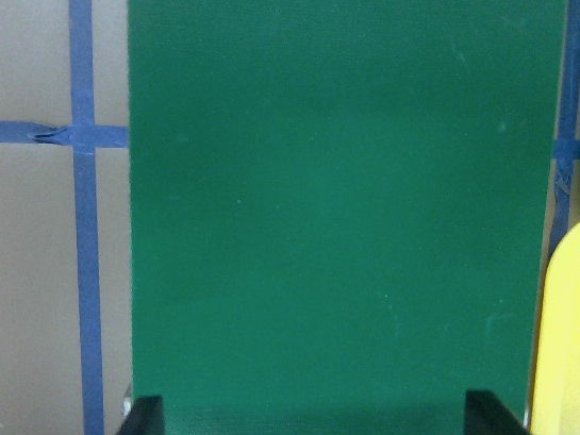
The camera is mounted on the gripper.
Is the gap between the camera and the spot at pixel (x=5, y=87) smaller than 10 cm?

no

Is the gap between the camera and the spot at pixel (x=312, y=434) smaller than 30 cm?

yes

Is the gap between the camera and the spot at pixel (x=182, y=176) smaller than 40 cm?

yes

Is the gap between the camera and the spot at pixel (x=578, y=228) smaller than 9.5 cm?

no

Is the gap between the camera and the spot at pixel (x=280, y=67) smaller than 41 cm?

yes

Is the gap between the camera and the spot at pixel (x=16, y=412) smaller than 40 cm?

yes

